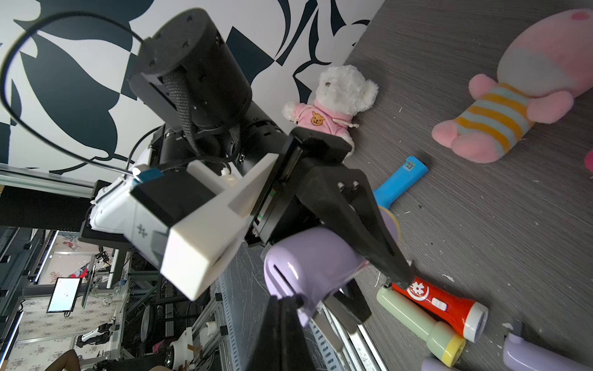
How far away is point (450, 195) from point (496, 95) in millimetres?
145

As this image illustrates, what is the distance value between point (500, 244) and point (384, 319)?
21.6 cm

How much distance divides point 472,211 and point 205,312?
0.94 metres

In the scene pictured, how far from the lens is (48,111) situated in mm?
465

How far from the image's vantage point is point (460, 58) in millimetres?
377

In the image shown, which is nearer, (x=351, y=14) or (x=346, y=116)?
(x=346, y=116)

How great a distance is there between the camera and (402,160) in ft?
1.37

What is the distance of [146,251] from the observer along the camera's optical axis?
93mm

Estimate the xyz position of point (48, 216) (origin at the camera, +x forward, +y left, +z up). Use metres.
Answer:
(0.605, 0.693, -0.079)

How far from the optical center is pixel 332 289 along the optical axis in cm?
11.5

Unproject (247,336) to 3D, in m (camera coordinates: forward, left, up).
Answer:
(0.657, 0.121, -0.440)

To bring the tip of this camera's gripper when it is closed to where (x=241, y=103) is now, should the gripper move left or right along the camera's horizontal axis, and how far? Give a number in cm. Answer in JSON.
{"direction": "left", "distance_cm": 3.6}

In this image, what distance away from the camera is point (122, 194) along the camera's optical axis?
0.28m

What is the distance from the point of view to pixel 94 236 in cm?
33.4

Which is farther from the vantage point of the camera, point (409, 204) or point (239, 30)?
point (239, 30)

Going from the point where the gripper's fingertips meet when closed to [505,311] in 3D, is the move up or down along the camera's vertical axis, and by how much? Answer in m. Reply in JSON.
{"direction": "down", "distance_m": 0.104}

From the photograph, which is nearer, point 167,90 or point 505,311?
point 167,90

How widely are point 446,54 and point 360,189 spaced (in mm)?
421

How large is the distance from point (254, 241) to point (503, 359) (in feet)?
1.12

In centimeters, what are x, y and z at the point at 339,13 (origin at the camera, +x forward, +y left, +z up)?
(57.3, -14.9, 44.8)

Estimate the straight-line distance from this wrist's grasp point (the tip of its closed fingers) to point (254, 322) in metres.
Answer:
0.65

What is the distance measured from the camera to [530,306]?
0.865ft

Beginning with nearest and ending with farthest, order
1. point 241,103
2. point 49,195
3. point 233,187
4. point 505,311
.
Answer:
1. point 233,187
2. point 241,103
3. point 505,311
4. point 49,195

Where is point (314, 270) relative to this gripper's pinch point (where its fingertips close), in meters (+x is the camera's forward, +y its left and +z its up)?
(0.017, -0.015, 0.009)

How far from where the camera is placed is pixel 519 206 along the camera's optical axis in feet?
0.94

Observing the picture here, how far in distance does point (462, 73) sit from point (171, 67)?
18.60 inches

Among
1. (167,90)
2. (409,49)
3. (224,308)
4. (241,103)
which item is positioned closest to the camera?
(167,90)
